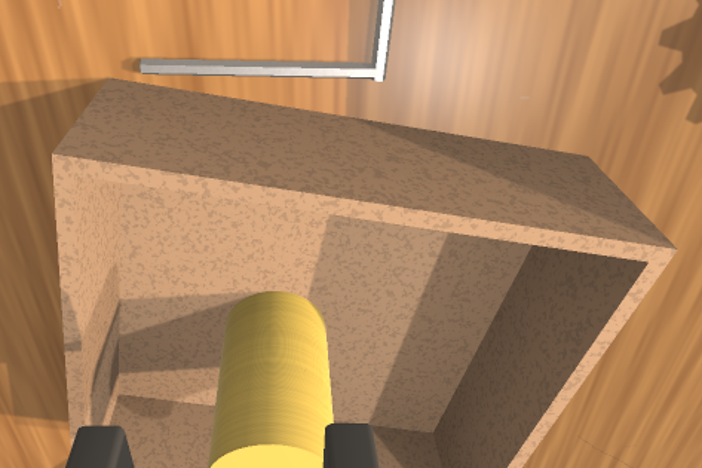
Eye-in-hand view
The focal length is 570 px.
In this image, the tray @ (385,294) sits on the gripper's right.
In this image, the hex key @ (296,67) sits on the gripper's right.
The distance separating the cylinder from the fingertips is 2 inches.
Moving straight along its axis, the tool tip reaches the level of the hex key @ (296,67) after 3 inches.
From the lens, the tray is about 7 inches away.
